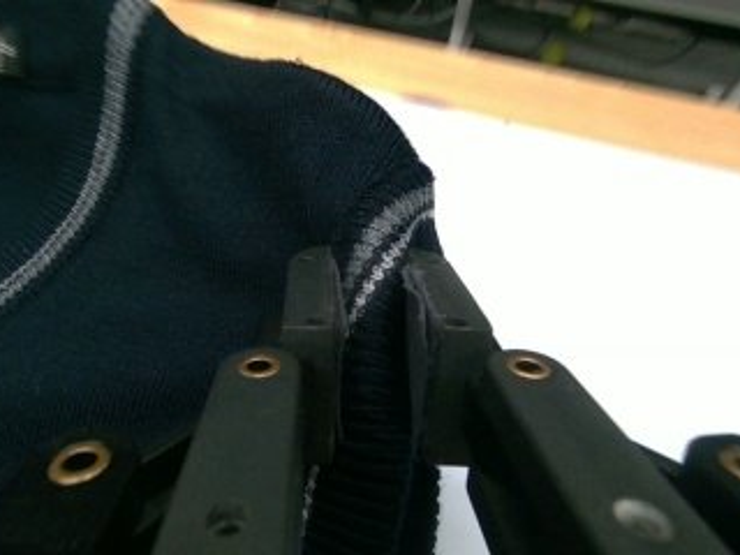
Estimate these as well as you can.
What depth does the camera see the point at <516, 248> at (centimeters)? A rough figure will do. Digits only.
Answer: 22
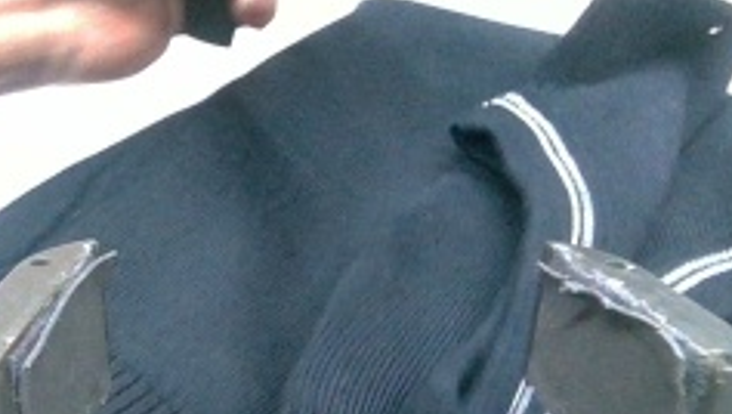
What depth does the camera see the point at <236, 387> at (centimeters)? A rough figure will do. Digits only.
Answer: 18
